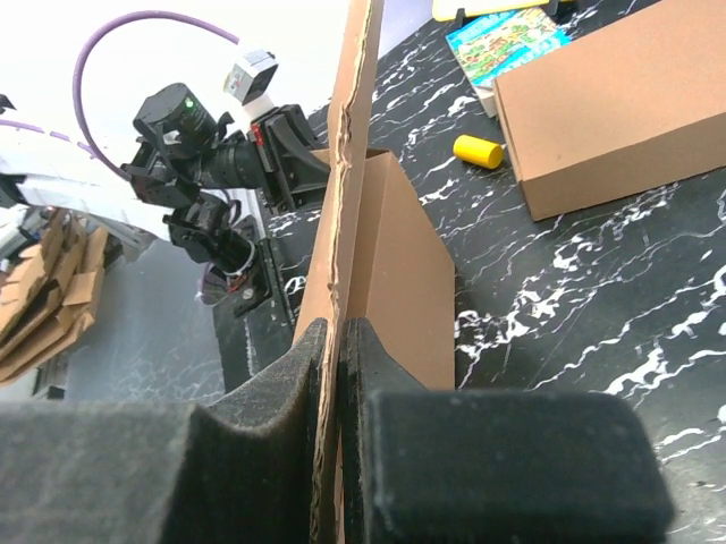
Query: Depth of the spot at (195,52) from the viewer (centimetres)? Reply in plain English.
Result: 77.0 cm or so.
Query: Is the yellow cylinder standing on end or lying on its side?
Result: It is lying on its side.
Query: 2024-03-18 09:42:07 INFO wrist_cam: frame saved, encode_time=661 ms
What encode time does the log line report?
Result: 661 ms
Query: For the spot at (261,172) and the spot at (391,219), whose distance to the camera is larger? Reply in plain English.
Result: Probably the spot at (261,172).
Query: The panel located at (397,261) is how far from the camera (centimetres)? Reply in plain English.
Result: The panel located at (397,261) sits about 36.3 cm away.
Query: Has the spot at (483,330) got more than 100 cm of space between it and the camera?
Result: No.
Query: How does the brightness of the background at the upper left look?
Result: It is very bright and looks washed out, with little detail.
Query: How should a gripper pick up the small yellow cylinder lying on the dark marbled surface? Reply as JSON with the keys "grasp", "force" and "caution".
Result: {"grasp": "close the fingers across its curved sides, near the middle", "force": "gentle but firm", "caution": "it may roll if nudged"}
